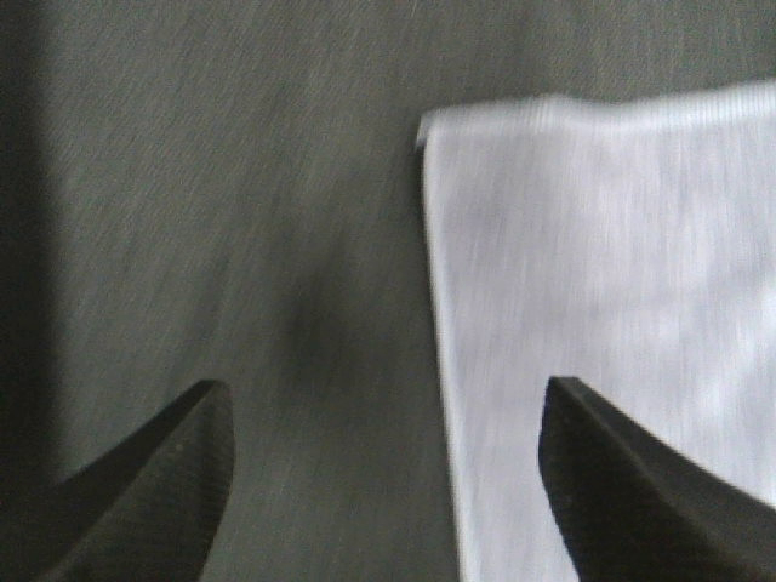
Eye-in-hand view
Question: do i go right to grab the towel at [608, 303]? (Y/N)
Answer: Y

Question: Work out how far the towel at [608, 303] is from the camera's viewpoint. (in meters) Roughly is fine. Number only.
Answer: 0.21

